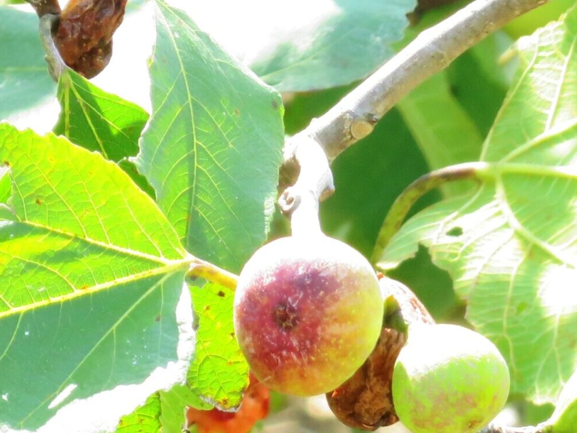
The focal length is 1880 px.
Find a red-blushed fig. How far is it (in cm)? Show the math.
Location: (307, 312)
Edges: (291, 394), (322, 234)
Size in pixels = sqrt((322 - 291)**2 + (394 - 234)**2) = 163 px
Actual size ~ 3.3 cm
Distance from the camera = focal length * actual size / size in pixels = 1880 * 3.3 / 163 = 38.1 cm
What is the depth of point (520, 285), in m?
0.547
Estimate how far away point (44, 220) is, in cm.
42.3
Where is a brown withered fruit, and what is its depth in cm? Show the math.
Location: (379, 365)
Edges: (353, 428), (410, 289)
Size in pixels = sqrt((410 - 353)**2 + (428 - 289)**2) = 150 px
Actual size ~ 3.4 cm
Distance from the camera = focal length * actual size / size in pixels = 1880 * 3.4 / 150 = 42.6 cm
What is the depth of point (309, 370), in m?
0.384
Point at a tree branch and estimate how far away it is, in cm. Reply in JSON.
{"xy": [462, 39], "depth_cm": 50.6}
